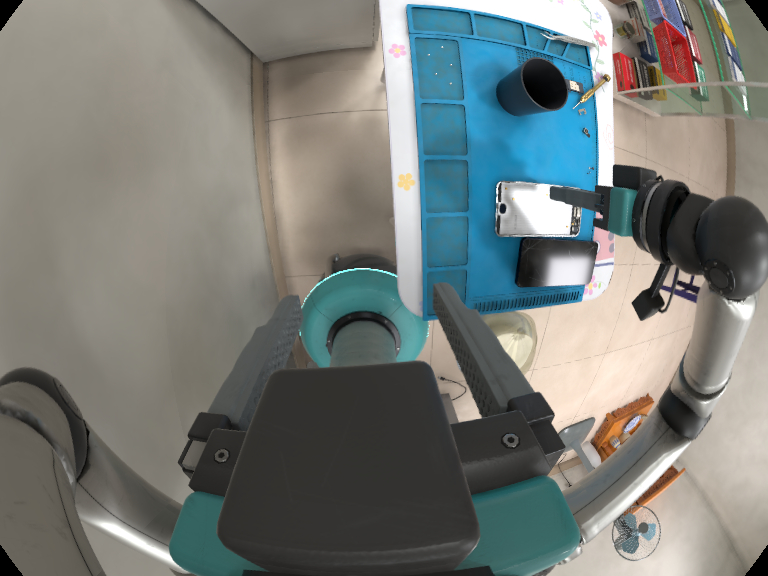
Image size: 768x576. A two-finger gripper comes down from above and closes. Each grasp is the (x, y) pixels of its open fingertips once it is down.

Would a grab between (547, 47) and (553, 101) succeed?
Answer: No

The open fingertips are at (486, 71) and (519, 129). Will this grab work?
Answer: No

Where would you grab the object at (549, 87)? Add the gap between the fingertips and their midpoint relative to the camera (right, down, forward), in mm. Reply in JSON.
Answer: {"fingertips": [[513, 58], [549, 120]], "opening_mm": 89, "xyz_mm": [179, -240, 242]}

